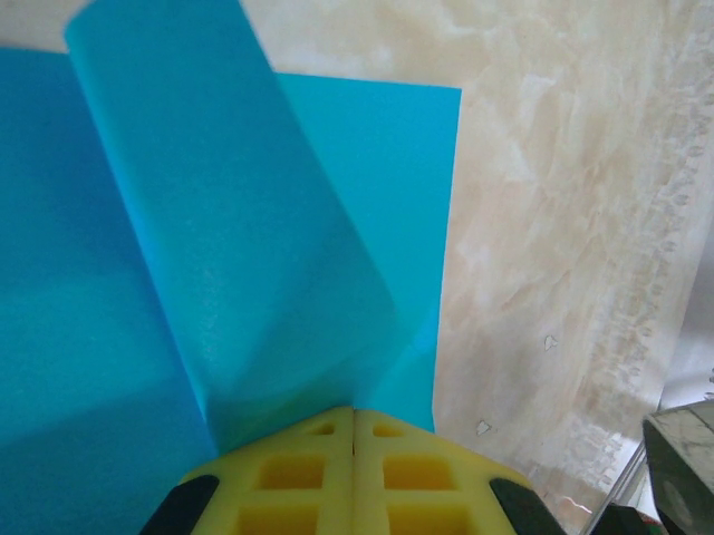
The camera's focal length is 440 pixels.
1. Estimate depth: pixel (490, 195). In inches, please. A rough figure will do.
I'd estimate 5 inches.
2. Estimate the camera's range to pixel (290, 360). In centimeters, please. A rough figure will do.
The camera is 8 centimeters from pixel (290, 360).
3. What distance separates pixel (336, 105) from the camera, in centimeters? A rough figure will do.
Approximately 7 centimeters.
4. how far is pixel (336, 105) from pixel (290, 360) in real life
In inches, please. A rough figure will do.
That's roughly 2 inches.
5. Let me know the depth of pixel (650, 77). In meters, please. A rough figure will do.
Around 0.19 meters.
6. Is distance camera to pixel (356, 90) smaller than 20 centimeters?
yes
